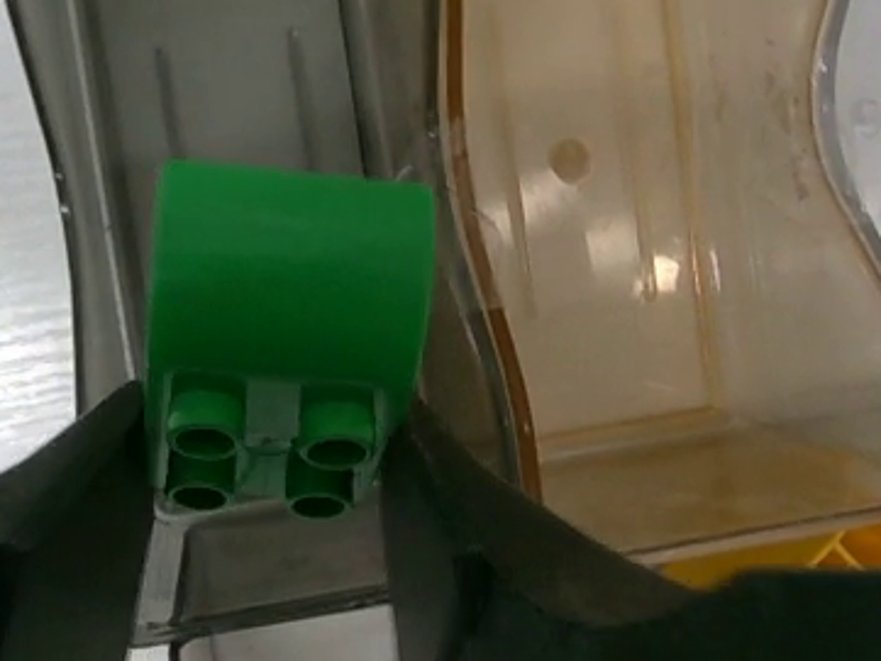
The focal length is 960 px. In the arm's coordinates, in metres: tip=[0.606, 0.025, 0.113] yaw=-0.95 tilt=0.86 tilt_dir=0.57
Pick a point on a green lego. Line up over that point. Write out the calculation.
Green lego: pixel (289, 308)
Where the gripper would land: (264, 406)
Offset right in the picture: about 0.002 m
Offset up in the picture: about 0.017 m
Picture right, in the arm's axes = (cos(yaw), sin(yaw)) = (cos(-0.95), sin(-0.95)) = (0.582, -0.813)
Picture up, in the arm's axes = (-sin(yaw), cos(yaw)) = (0.813, 0.582)
Move = offset right * picture right + offset up * picture up = 0.002 * (0.582, -0.813) + 0.017 * (0.813, 0.582) = (0.015, 0.008) m
New position = tip + move = (0.606, 0.025) + (0.015, 0.008) = (0.621, 0.033) m
Distance to move = sqrt(0.015^2 + 0.008^2) = 0.017 m
Lined up before moving (within 0.02 m)? 0.017 < 0.02, so yes
